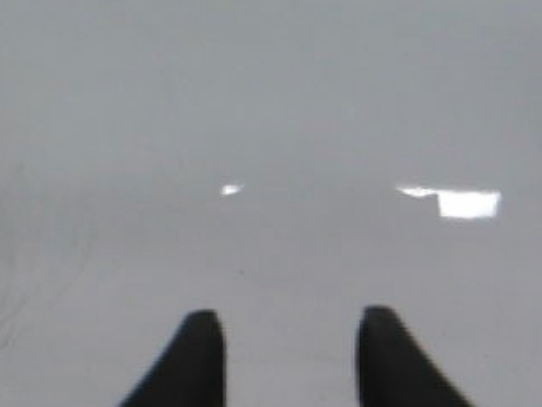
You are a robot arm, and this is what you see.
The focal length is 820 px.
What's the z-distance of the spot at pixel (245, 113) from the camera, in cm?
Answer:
The depth is 30.1 centimetres.
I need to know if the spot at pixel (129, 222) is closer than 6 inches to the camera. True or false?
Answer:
false
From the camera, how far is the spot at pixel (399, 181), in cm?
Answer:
Its depth is about 30.0 centimetres.
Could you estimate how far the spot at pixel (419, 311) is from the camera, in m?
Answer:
Looks like 0.305 metres.
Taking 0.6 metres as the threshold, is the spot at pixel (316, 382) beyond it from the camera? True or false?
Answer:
false
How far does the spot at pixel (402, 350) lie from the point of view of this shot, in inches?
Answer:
That's 4.3 inches.
